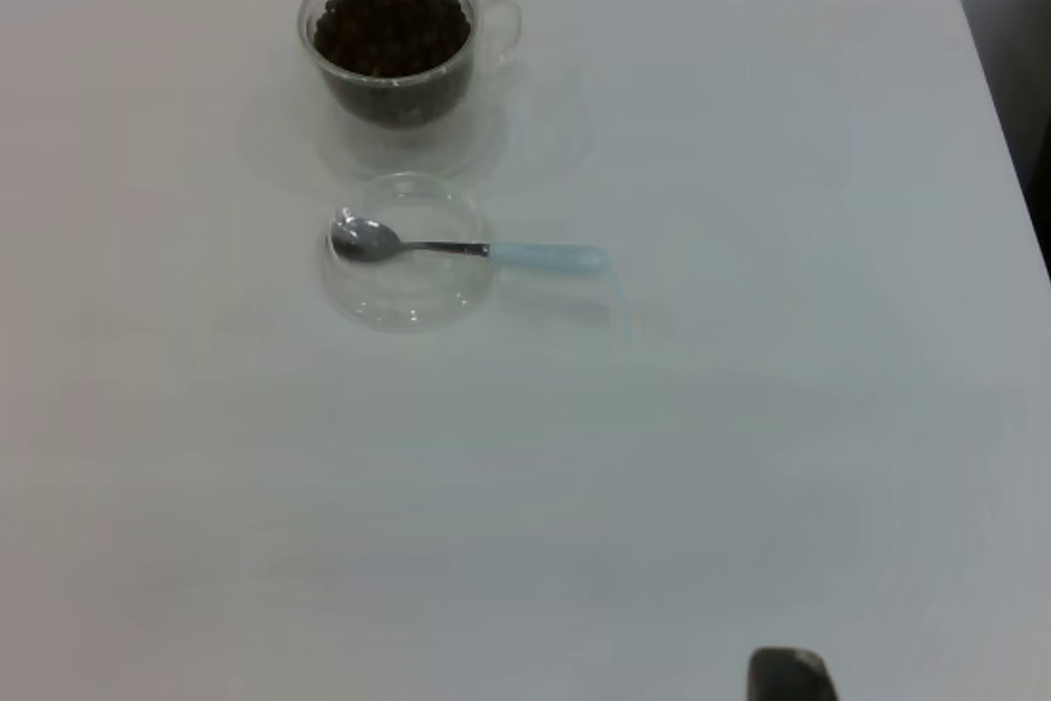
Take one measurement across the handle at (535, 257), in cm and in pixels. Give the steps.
True span ≈ 5.8 cm
Endpoints: (489, 256), (606, 260)
Span in pixels = sqrt((606 - 489)^2 + (260 - 256)^2) = 117 px
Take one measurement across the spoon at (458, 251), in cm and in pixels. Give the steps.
True span ≈ 13.4 cm
Endpoints: (329, 232), (596, 273)
Span in pixels = sqrt((596 - 329)^2 + (273 - 232)^2) = 270 px
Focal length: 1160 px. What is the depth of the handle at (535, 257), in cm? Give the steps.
Depth = focal length * true span / span in pixels = 1160 * 5.8 / 117 = 57.5 cm
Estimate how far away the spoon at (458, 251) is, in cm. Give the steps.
Depth = focal length * true span / span in pixels = 1160 * 13.4 / 270 = 57.6 cm
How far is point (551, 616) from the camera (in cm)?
48.0
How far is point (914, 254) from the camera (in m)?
0.58
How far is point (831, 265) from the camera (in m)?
0.58
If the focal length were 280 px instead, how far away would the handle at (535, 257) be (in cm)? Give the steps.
Depth = focal length * true span / span in pixels = 280 * 5.8 / 117 = 13.9 cm
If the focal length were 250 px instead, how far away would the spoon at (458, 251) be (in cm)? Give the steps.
Depth = focal length * true span / span in pixels = 250 * 13.4 / 270 = 12.4 cm
